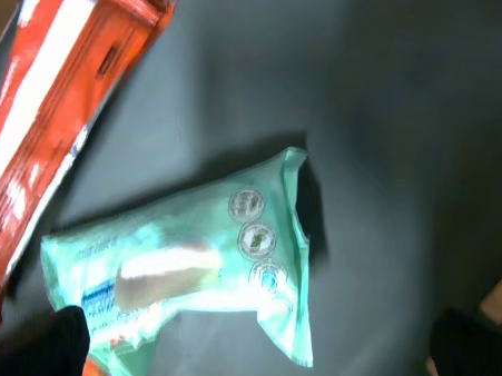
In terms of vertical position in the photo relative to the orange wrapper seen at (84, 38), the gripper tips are further down.
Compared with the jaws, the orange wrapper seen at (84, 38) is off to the left.
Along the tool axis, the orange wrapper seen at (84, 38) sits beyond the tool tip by 8.0 centimeters.
